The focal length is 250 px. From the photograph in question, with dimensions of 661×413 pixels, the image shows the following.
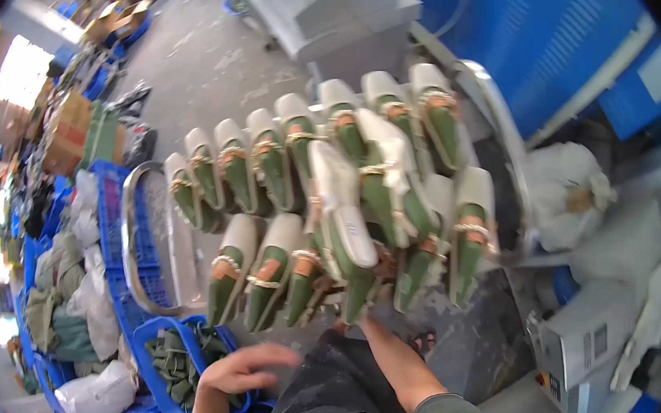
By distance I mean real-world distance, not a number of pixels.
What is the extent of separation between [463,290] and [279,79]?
1460mm

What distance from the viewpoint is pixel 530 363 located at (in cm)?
79.9

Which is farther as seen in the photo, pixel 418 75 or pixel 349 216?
pixel 418 75

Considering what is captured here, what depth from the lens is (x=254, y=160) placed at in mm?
493

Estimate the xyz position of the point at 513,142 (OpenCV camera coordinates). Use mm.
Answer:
(281, -102, 300)

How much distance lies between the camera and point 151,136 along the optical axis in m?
1.509

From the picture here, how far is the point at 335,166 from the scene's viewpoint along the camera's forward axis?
391 millimetres

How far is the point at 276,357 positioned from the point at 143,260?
1535 mm

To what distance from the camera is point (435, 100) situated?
421mm

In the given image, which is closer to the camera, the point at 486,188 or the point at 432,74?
the point at 486,188

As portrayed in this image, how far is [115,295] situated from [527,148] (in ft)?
7.043

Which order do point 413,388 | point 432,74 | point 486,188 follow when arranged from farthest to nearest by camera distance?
point 432,74 → point 486,188 → point 413,388

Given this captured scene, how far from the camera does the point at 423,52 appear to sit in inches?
49.58

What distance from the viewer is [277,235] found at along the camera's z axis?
1.593 ft

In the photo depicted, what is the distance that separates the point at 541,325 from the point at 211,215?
100.0 cm

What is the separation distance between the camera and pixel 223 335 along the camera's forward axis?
101.6cm

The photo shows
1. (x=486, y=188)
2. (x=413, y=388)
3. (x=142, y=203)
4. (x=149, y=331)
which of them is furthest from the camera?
(x=142, y=203)

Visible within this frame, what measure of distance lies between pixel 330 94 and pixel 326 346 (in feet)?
2.428

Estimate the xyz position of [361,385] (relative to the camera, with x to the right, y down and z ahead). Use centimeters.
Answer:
(8.2, 45.9, 51.7)

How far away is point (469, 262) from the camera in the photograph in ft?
1.197

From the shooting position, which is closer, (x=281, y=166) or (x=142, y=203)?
(x=281, y=166)

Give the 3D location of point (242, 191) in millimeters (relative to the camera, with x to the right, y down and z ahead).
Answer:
(-178, -31, 485)

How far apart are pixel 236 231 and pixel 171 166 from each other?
0.929ft
